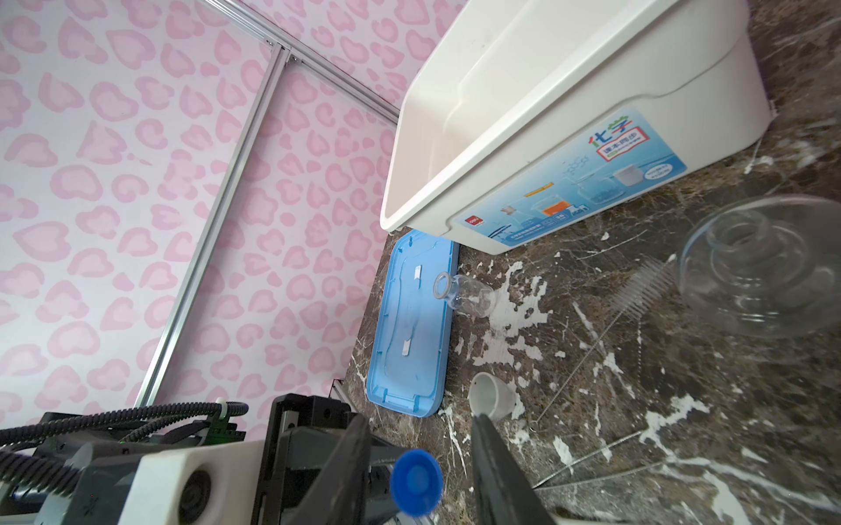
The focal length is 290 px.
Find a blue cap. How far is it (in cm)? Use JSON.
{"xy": [416, 474], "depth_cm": 8.8}
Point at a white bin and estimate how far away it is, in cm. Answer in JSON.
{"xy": [570, 103], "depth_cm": 18.9}
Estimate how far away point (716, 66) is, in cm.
16.7
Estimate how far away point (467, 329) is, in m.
0.427
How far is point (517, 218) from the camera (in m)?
0.317
